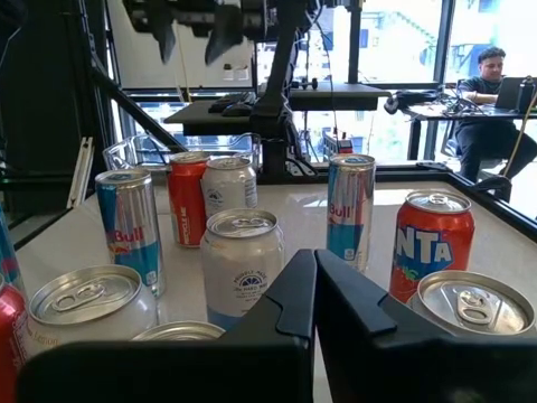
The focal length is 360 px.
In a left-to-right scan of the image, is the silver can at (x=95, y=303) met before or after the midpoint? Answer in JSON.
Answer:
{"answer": "before"}
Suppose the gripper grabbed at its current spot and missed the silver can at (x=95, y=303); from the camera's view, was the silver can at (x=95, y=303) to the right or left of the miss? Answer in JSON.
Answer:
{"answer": "left"}
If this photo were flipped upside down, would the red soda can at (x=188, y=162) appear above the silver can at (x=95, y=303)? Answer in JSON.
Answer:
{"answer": "no"}
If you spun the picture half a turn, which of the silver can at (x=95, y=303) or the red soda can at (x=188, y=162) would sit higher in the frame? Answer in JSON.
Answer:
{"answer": "the silver can"}
